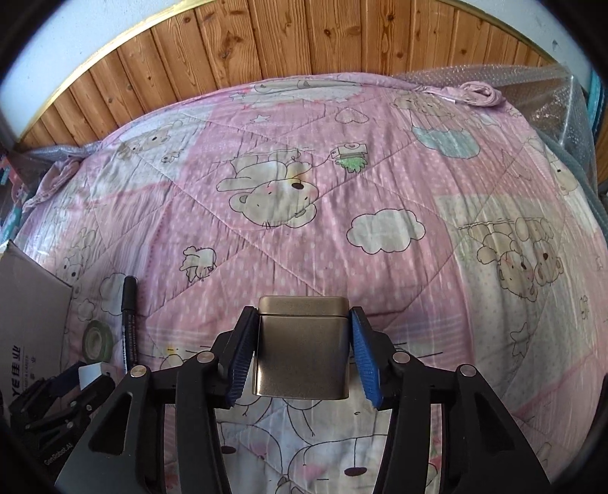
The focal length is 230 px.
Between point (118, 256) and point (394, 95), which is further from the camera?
point (394, 95)

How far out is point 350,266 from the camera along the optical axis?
17.3 cm

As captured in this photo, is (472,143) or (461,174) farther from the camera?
(472,143)

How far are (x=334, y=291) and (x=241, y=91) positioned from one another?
1.298 ft

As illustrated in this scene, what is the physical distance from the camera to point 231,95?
347 millimetres

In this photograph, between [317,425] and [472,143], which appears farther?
[472,143]

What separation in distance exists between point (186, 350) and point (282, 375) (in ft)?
0.308

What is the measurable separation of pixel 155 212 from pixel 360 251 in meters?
0.221

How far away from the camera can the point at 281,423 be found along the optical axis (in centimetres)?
12.1

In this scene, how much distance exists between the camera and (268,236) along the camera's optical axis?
0.194 metres

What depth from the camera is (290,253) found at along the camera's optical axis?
18.4 centimetres

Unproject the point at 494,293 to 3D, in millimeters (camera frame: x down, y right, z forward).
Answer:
(35, 162, 144)

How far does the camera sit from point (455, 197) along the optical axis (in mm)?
196

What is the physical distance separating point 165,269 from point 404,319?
0.666 feet

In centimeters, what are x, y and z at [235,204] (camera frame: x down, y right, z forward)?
(-4.6, -6.3, 21.6)

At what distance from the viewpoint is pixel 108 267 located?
198 millimetres

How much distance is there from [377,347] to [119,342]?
0.705 ft

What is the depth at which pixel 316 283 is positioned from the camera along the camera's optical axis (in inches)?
6.64

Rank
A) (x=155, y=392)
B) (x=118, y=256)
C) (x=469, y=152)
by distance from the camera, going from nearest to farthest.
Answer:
(x=155, y=392), (x=118, y=256), (x=469, y=152)

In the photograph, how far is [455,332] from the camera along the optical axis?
136 millimetres

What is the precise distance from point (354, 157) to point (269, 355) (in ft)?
0.692

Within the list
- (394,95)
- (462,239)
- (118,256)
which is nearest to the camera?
(462,239)

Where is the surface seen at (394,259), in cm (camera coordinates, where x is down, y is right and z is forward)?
(0.6, 7.2, 17.1)
